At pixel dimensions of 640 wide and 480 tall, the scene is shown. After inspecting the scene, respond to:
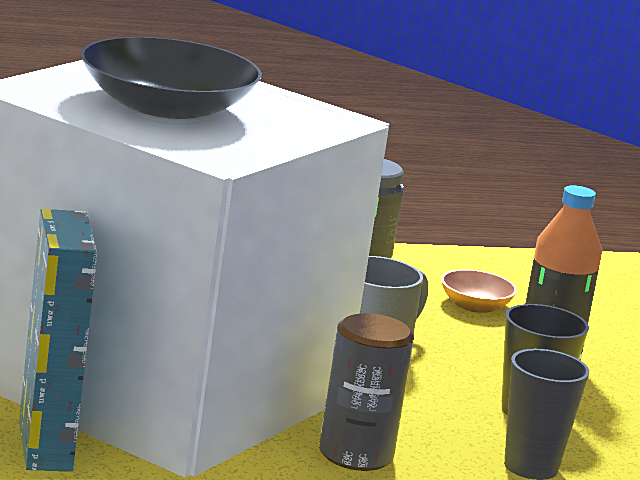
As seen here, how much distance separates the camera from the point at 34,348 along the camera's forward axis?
70.59 inches

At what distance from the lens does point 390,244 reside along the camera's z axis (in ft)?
7.713

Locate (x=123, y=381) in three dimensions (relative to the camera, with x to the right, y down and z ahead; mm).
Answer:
(-164, 118, 1843)

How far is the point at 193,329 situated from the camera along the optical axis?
70.41 inches

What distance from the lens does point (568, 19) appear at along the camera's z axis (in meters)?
5.813

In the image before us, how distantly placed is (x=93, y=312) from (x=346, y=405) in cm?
22.7

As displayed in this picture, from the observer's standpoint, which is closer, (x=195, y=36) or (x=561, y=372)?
(x=561, y=372)

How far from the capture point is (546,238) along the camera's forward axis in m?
2.107

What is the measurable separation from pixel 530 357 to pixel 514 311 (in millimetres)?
113

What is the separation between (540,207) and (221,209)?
3487 mm

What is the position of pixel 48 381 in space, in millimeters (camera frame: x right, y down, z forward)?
(-219, 114, 1776)

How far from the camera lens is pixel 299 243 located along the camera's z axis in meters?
1.862

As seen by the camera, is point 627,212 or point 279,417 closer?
point 279,417

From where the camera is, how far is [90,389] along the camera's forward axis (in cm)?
186.5

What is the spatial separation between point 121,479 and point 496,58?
427.2cm

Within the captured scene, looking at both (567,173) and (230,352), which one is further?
(567,173)

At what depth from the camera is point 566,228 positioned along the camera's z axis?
82.57 inches
